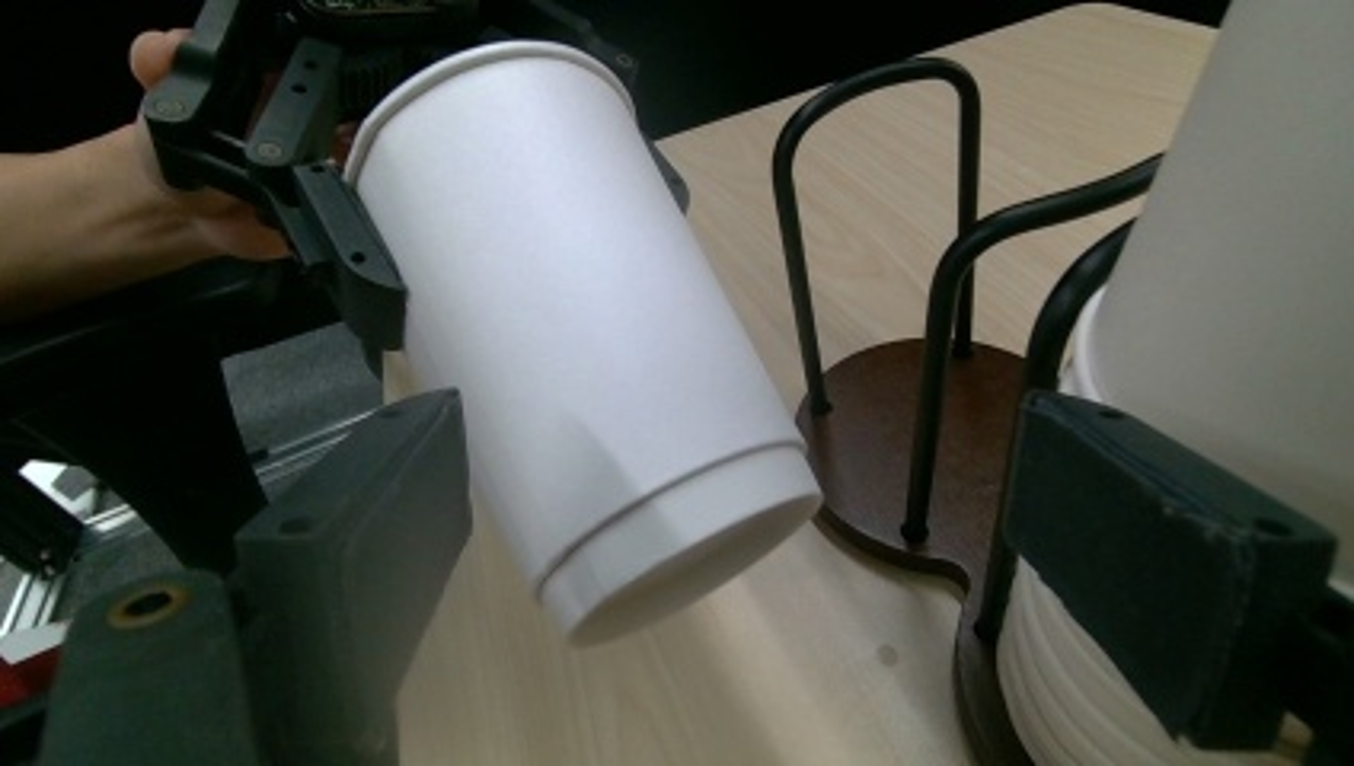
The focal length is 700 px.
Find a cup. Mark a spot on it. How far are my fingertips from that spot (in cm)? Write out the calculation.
Where the fingertips would meet: at (730, 422), depth ~ 11.2 cm
Cup: at (592, 320), depth ~ 12.7 cm
Ahead = object depth - fingertip depth = 12.7 - 11.2 = 1.5 cm
Right of the fingertips ~ -2.4 cm
Down from the fingertips ~ -1.8 cm
Total distance = sqrt(ahead**2 + right**2 + down**2) = sqrt(1.5**2 + (-2.4)**2 + (-1.8)**2) = 3.4 cm
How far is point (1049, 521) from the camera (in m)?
0.088
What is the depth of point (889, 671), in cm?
20.6
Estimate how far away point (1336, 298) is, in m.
0.072
